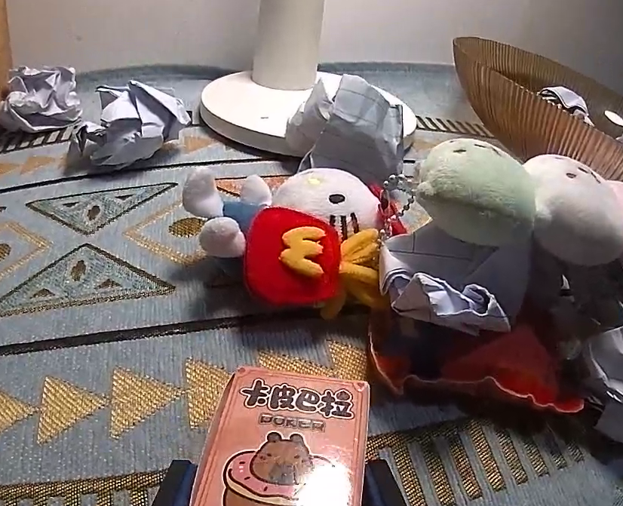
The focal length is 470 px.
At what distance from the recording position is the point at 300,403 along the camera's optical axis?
12.1cm

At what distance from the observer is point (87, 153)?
0.801ft

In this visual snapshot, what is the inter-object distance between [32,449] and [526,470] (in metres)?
0.171

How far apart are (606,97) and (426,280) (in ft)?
1.508

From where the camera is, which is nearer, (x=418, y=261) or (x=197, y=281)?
(x=418, y=261)

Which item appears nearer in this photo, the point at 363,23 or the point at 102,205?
the point at 102,205

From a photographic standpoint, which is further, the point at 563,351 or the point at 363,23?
the point at 363,23

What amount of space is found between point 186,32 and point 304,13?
12.0 cm

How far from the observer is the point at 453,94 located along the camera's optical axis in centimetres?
44.3

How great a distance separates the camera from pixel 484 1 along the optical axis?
1.338ft

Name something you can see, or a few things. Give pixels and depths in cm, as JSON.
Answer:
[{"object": "pink poker card box", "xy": [278, 463], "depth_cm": 10.5}]

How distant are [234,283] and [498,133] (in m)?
0.247

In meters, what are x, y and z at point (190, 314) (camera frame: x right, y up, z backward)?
(-0.047, -0.023, -0.175)

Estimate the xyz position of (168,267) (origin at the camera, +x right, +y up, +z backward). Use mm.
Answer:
(-62, -5, -195)

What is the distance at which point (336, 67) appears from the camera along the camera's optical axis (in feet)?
1.394

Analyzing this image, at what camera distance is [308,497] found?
0.098m

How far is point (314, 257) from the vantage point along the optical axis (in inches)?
6.49

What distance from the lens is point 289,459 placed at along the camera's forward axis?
0.106m
